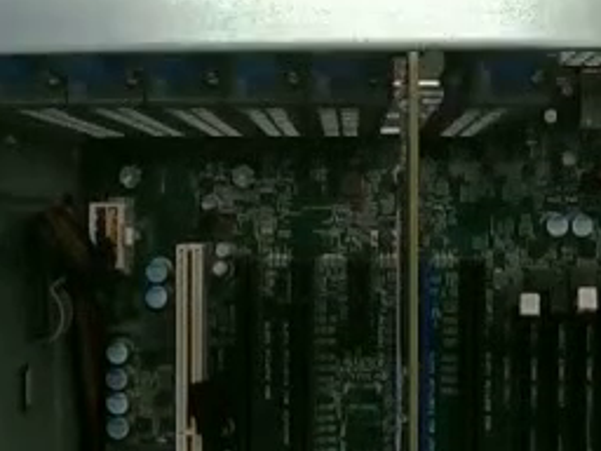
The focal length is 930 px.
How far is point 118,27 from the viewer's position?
0.192 metres

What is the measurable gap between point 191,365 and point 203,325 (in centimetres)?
1.5

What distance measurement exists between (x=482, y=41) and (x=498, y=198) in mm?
154

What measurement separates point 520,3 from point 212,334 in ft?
0.628

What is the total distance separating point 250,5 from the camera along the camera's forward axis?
0.191 m

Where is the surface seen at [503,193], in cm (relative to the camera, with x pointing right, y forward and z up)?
(7.5, 33.6, 1.2)

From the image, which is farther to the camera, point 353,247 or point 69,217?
point 353,247

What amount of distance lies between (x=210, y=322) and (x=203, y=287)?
1.6 cm

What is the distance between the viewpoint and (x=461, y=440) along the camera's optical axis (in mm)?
336

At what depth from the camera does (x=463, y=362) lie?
336mm

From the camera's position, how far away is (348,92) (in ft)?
0.759

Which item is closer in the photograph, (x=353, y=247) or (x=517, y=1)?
(x=517, y=1)

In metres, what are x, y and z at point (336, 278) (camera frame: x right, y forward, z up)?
(0.014, 0.340, -0.019)

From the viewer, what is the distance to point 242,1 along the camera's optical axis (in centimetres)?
19.1

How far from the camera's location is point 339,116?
264mm

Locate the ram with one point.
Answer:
(409, 304)

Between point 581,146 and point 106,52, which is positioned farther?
point 581,146

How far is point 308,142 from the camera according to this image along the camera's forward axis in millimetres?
340
